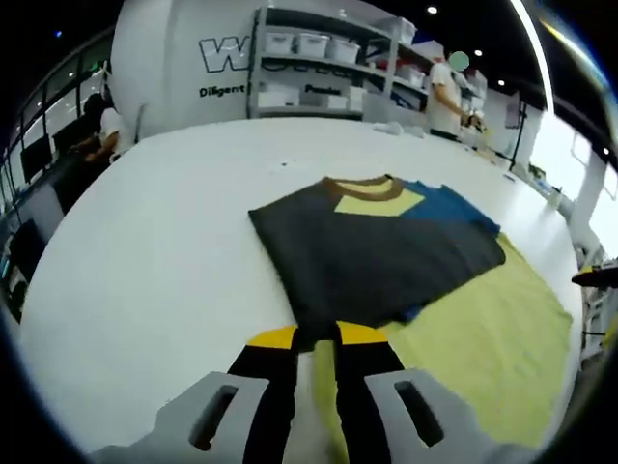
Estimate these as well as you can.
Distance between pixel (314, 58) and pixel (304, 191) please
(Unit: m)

Approximately 1.951 m.

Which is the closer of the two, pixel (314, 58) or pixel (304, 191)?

Pixel (304, 191), it seems.

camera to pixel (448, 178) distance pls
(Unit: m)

That's 0.409 m.

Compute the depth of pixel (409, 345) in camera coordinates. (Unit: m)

Close to 0.113 m.

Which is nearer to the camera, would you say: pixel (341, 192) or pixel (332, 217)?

Pixel (332, 217) is in front.

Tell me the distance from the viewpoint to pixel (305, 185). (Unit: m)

Maybe 0.281 m.

